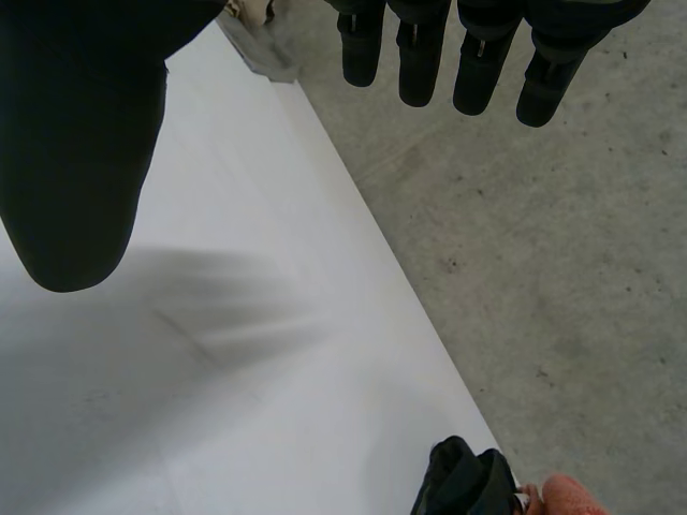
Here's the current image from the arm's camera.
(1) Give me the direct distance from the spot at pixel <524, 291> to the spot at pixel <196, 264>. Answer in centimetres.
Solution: approx. 51.2 cm
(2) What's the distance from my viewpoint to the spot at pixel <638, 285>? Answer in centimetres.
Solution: approx. 56.1 cm
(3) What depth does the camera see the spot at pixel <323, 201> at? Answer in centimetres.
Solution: approx. 53.1 cm
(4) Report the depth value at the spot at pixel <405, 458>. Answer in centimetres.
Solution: approx. 34.7 cm
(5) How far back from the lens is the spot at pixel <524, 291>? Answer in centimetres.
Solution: approx. 61.9 cm
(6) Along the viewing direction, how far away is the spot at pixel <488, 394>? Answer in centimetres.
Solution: approx. 63.2 cm
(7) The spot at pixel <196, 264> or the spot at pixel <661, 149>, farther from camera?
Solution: the spot at pixel <661, 149>
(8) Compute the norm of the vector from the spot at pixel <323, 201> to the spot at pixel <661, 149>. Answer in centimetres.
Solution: approx. 45.5 cm
